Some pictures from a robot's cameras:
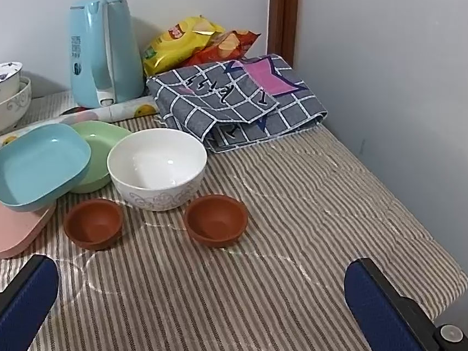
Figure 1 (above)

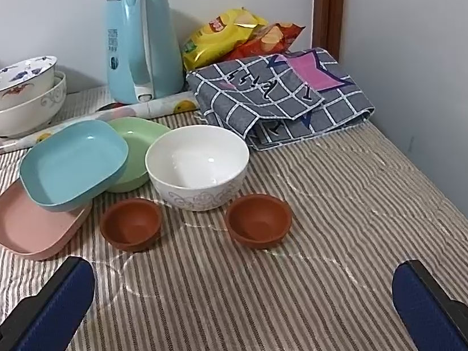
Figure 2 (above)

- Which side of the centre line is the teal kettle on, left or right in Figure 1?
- Left.
